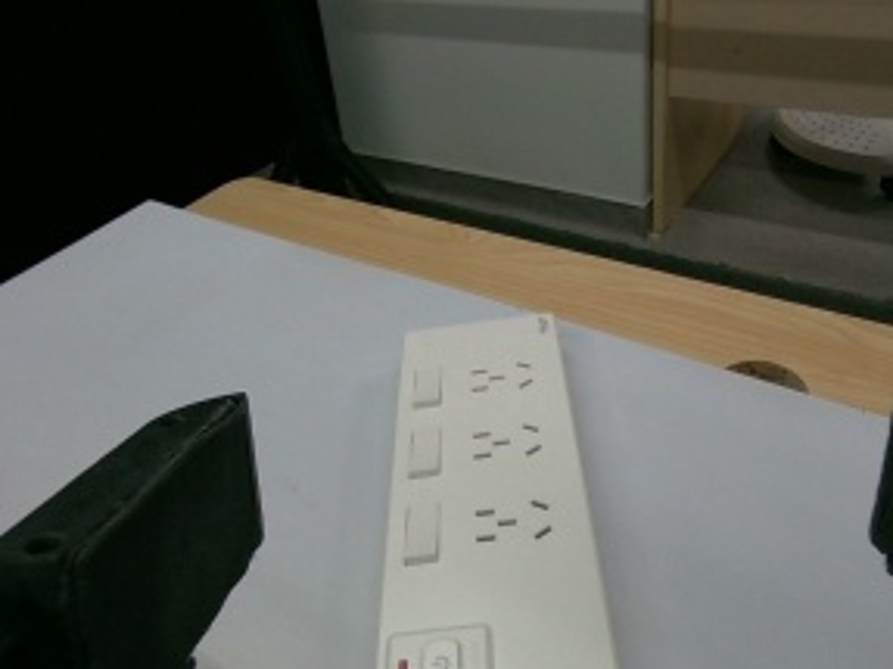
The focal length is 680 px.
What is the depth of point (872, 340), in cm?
39.0
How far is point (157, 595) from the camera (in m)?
0.069
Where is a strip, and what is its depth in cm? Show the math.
Pixel: (496, 527)
Edges: (387, 523), (592, 526)
Size in the image = sqrt((592 - 387)^2 + (526 - 523)^2) = 205 px
Real size: about 8.6 cm
Distance from the camera = focal length * real size / size in the image = 680 * 8.6 / 205 = 28.5 cm
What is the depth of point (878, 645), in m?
0.246
